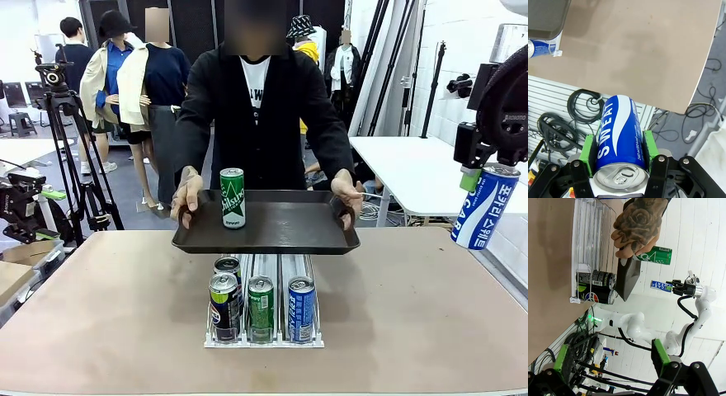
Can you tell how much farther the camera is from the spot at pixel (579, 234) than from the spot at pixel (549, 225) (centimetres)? 15.0 centimetres.
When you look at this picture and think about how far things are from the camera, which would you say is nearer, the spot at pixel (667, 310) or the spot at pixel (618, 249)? The spot at pixel (618, 249).
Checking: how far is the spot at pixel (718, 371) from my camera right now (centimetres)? 241.8 centimetres.
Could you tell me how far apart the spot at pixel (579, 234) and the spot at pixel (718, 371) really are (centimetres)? 335.7 centimetres.
